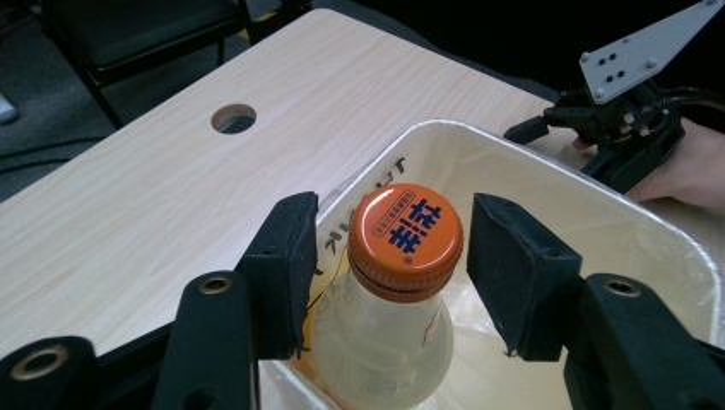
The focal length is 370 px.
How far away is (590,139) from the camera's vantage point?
13.97 inches

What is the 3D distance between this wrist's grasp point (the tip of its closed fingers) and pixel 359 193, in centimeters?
7.9

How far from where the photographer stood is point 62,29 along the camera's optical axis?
89.7 cm

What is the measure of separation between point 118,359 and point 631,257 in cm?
22.3

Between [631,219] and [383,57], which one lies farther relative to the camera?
[383,57]

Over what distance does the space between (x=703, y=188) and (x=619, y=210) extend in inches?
6.98

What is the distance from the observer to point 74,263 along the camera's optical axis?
31.1 centimetres

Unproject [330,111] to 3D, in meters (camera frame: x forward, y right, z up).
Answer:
(0.425, -0.036, 0.107)

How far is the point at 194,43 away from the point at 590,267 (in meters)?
1.031

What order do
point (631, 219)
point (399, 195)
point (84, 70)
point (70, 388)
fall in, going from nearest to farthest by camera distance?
point (70, 388) → point (399, 195) → point (631, 219) → point (84, 70)

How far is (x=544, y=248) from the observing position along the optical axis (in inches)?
2.97

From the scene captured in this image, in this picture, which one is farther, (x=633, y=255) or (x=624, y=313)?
(x=633, y=255)

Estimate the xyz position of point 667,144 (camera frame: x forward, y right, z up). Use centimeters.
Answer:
(28.9, 24.0, 4.8)

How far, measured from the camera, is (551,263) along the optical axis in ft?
0.237

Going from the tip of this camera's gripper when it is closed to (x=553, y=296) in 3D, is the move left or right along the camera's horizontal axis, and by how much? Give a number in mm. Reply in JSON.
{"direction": "right", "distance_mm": 29}

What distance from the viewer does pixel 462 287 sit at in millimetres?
297

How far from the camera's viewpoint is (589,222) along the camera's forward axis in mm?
195

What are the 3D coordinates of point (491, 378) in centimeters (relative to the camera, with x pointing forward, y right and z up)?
(26.3, 9.2, -12.3)

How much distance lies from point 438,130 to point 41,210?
36.8cm

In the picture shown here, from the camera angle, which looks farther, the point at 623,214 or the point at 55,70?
the point at 55,70

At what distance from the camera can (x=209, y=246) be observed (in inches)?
12.70

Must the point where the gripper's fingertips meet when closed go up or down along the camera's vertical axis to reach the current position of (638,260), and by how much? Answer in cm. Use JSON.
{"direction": "down", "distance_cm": 2.1}

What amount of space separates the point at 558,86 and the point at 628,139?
1.202m

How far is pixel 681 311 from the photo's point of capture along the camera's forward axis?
163 millimetres

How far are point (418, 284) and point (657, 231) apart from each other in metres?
0.156

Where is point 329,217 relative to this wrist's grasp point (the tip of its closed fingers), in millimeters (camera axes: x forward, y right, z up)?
(61, -25, 2)

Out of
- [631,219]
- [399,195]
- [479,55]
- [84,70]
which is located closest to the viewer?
[399,195]
